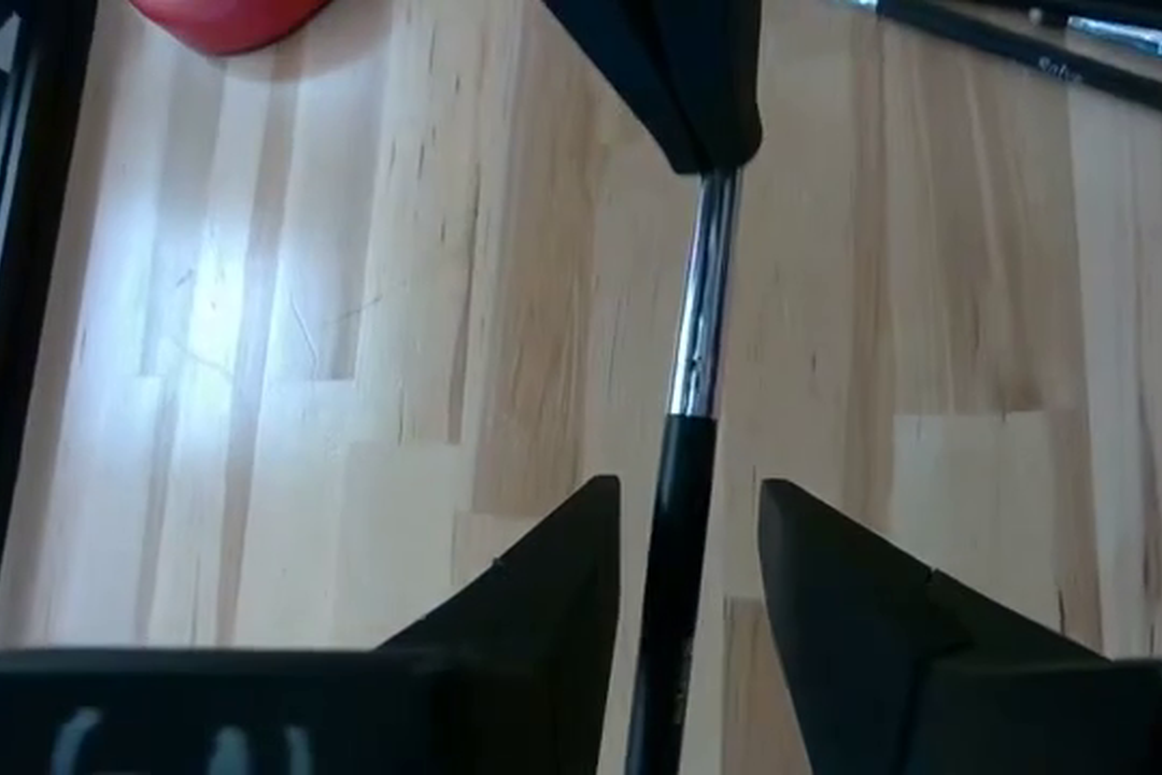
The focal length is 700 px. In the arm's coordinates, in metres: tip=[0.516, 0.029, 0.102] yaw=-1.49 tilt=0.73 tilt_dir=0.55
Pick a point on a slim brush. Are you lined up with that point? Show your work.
Slim brush: at (685, 410)
Going straight down, the gripper lands at: (701, 516)
Error right in the image ≈ 0.002 m
Error up in the image ≈ 0.013 m
Image right, in the arm's axes = (cos(yaw), sin(yaw)) = (cos(-1.49), sin(-1.49)) = (0.081, -0.997)
Image up, in the arm's axes = (-sin(yaw), cos(yaw)) = (0.997, 0.081)
Move = error right × image right + error up × image up = 0.002 × (0.081, -0.997) + 0.013 × (0.997, 0.081) = (0.013, -0.001) m
New position = tip + move = (0.516, 0.029) + (0.013, -0.001) = (0.529, 0.028) m
Distance to move = √(0.013² + (-0.001)²) = 0.013 m
Lined up (within 0.02 m)? 0.013 < 0.02, so yes
